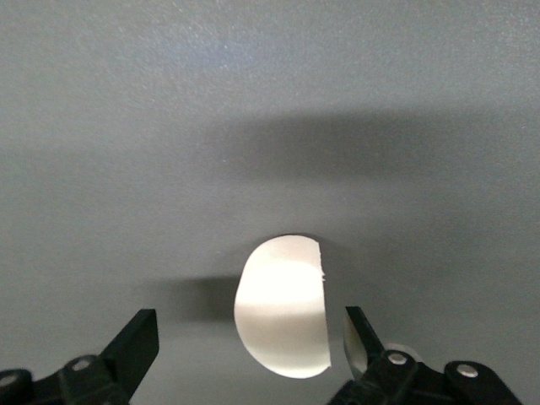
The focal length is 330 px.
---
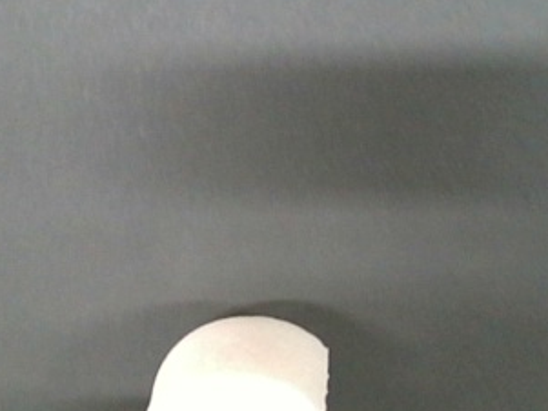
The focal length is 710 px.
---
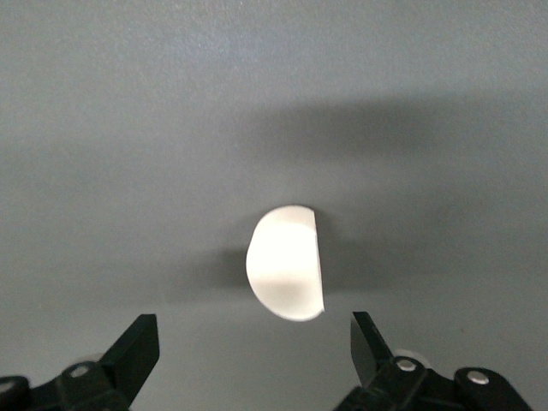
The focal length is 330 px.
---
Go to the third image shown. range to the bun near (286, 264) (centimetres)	19.1
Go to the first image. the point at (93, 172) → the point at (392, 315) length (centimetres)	17.4
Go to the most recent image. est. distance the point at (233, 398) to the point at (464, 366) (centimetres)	18.2
